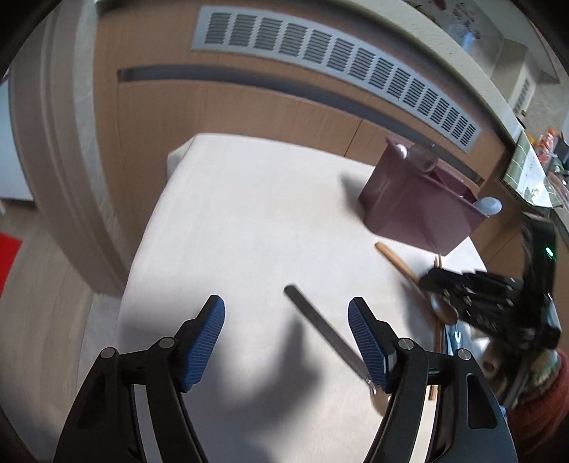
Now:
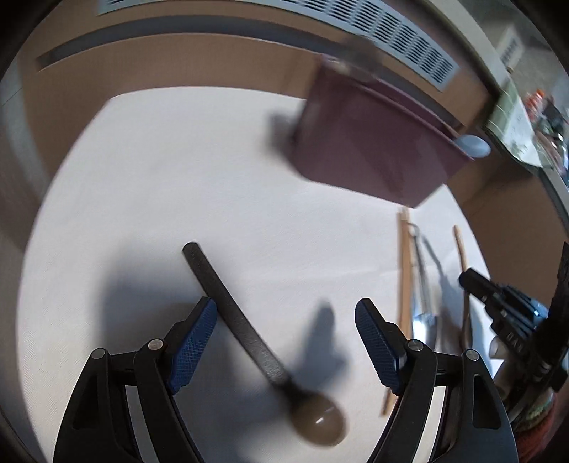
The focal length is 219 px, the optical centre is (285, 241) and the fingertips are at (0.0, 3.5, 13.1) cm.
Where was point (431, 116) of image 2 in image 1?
[460, 183]
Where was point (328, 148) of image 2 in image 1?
[393, 214]
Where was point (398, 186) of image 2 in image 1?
[436, 240]
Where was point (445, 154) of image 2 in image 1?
[470, 216]
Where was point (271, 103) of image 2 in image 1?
[341, 166]
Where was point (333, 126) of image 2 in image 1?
[397, 198]
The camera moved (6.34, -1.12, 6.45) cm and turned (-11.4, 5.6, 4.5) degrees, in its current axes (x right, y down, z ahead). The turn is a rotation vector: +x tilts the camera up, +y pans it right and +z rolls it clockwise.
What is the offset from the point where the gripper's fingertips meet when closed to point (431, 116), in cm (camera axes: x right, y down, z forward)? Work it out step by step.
Same point in image 1: (460, 183)
Lens distortion: too large to triangulate
Estimated depth ≈ 19.3 cm
Right of the camera ≈ 18.1 cm
Down from the camera ≈ -15.3 cm
From the fingertips = (right, down, depth) − fingertips = (18.1, -15.3, 19.3) − (0.0, 3.5, 13.1) = (18.1, -18.8, 6.2) cm
Would the fingertips close on that exact spot? no
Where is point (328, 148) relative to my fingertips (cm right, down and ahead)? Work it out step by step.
Same point in image 1: (393, 214)
Lens distortion: too large to triangulate
Estimated depth ≈ 16.5 cm
Right of the camera ≈ 3.6 cm
Down from the camera ≈ -7.5 cm
From the fingertips = (right, down, depth) − fingertips = (3.6, -7.5, 16.5) − (0.0, 3.5, 13.1) = (3.6, -11.0, 3.4) cm
Would the fingertips close on that exact spot? no
